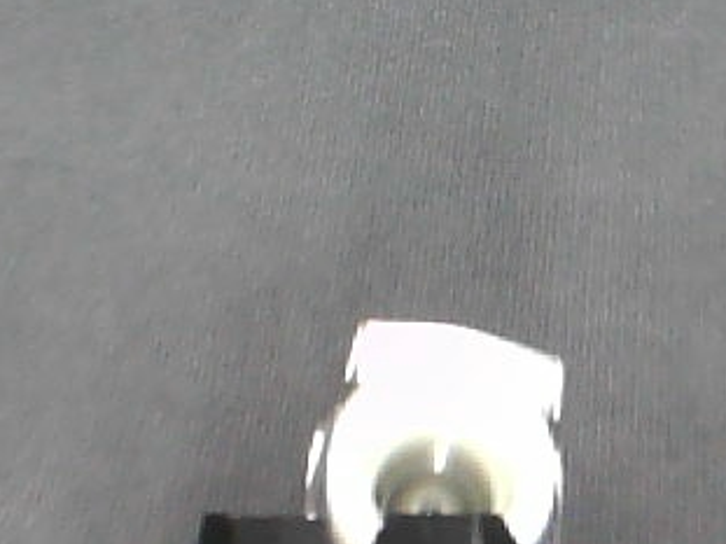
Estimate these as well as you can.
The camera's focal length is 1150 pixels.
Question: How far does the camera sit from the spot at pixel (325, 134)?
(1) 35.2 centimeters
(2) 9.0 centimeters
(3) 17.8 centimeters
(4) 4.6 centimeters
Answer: 1

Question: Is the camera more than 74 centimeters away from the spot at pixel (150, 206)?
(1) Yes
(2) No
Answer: 2

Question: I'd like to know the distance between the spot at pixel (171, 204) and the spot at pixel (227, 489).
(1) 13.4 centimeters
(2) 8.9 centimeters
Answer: 2

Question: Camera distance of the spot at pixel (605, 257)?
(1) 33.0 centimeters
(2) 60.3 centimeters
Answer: 1

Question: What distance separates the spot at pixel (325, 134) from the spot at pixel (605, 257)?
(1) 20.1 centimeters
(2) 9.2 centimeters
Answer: 2

